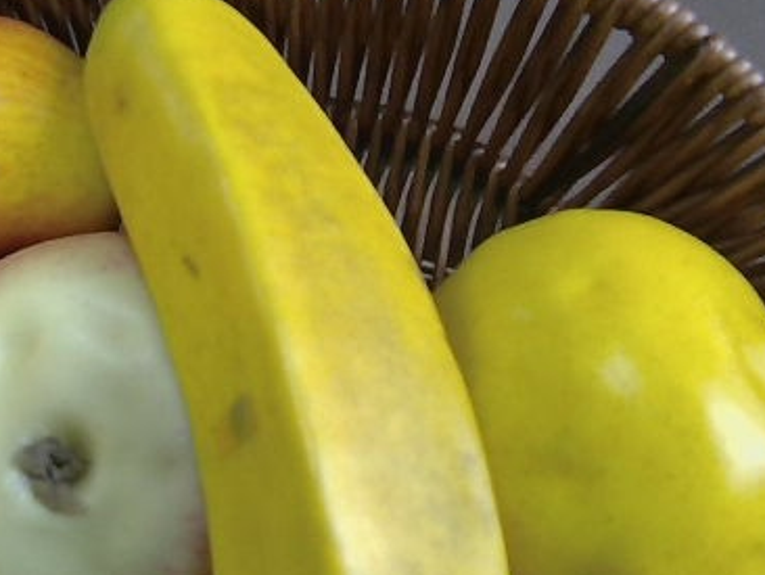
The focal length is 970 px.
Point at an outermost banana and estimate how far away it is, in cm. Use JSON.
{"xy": [356, 546], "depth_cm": 12.7}
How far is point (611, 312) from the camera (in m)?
0.15
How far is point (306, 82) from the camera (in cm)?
21.7
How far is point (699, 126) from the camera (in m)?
0.18
